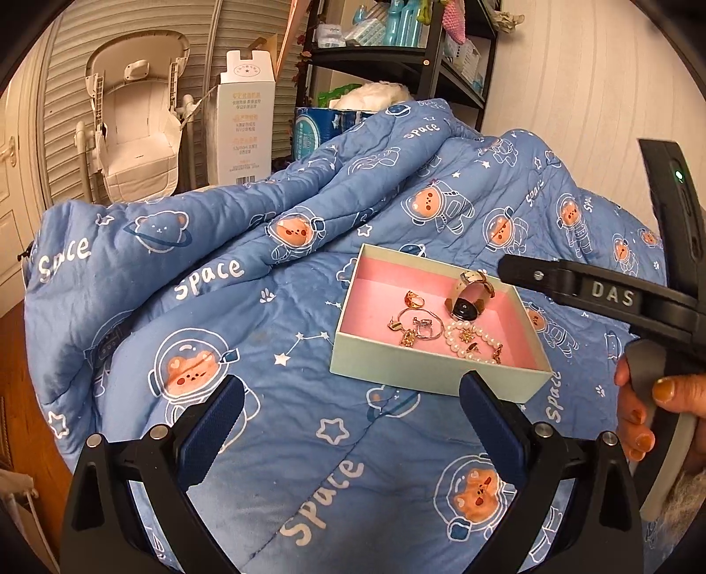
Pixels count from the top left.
estimated depth of the spot at pixel <569, 341>: 29.2 cm.
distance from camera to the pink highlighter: Not in this picture.
tall white carton (x, y): <245, 128>
